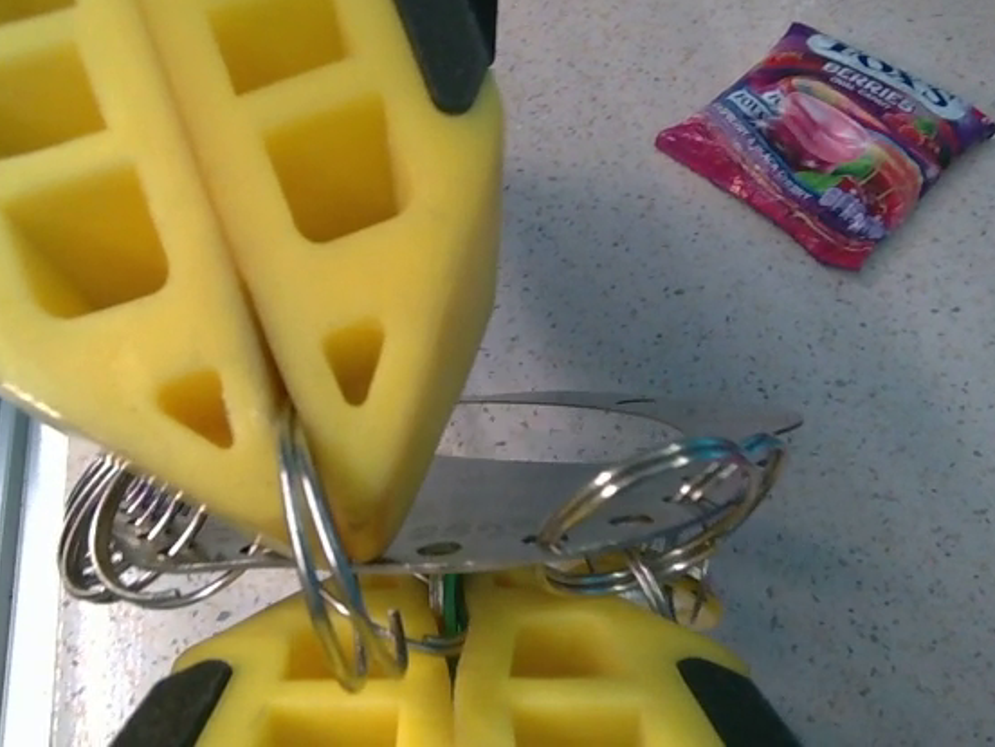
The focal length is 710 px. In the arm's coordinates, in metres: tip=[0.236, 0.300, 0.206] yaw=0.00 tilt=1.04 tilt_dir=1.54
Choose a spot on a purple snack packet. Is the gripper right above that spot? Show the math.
Purple snack packet: at (826, 143)
Where the gripper would land: (451, 583)
Offset right in the image ≈ 0.213 m
Offset up in the image ≈ 0.265 m
Image right, in the arm's axes = (cos(yaw), sin(yaw)) = (cos(0.00), sin(0.00)) = (1.000, 0.000)
Image up, in the arm's axes = (-sin(yaw), cos(yaw)) = (0.000, 1.000)
Move = offset right · image right + offset up · image up = 0.213 · (1.000, 0.000) + 0.265 · (0.000, 1.000) = (0.213, 0.265) m
Goal = tip + move = (0.236, 0.300) + (0.213, 0.265) = (0.449, 0.565) m
Length of the move = √(0.213² + 0.265²) = 0.340 m
Lined up (within 0.02 m)? 0.340 ≥ 0.02, so no
